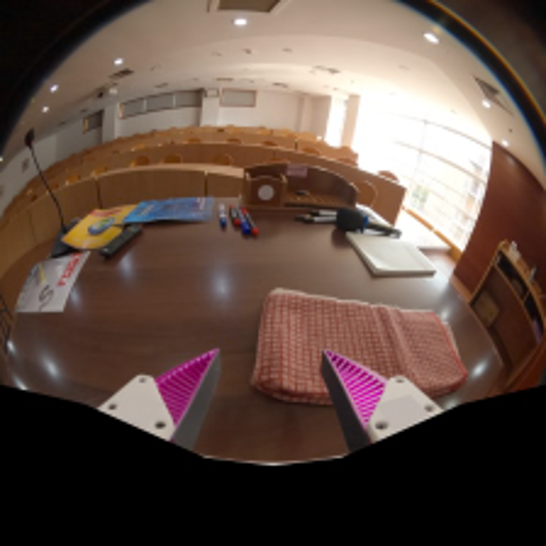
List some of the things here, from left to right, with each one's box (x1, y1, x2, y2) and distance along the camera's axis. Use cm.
black remote control: [100, 224, 141, 258]; 45.8 cm
blue magazine: [124, 197, 214, 224]; 60.6 cm
wooden desk organizer: [241, 163, 358, 210]; 61.2 cm
red checkered towel: [251, 290, 468, 405]; 29.2 cm
black microphone: [336, 207, 402, 236]; 59.8 cm
white notebook: [346, 232, 436, 275]; 51.4 cm

